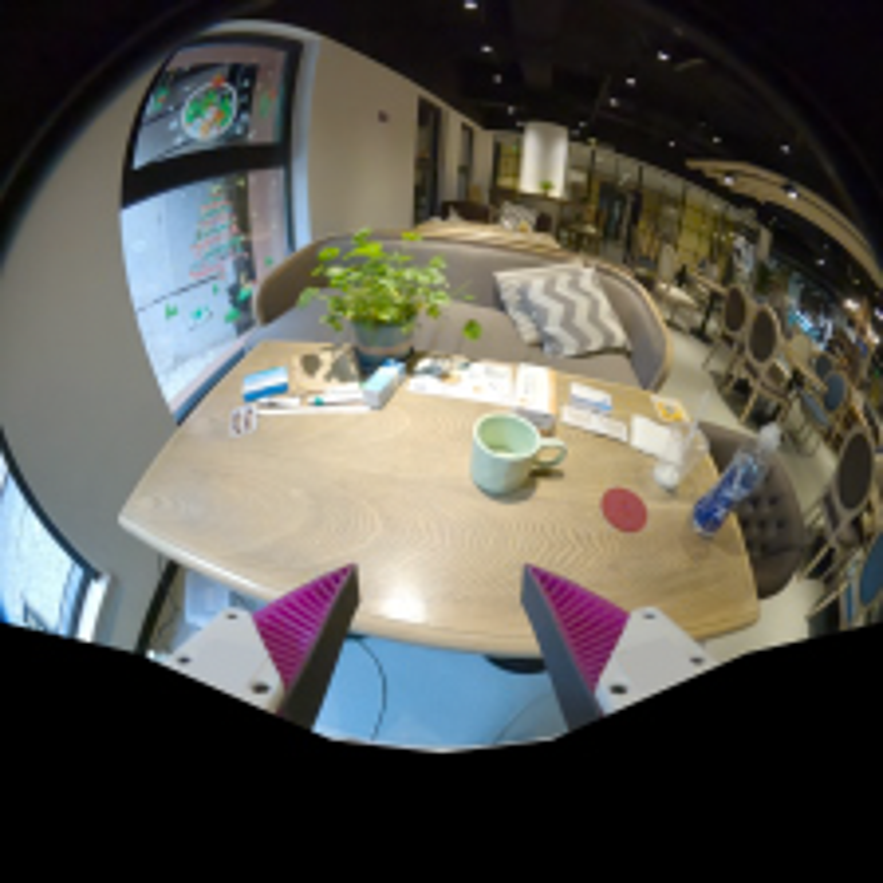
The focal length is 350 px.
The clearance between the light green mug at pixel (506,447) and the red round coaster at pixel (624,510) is 9.1 cm.
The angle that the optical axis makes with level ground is 44°.
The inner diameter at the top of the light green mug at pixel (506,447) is 9.1 cm.
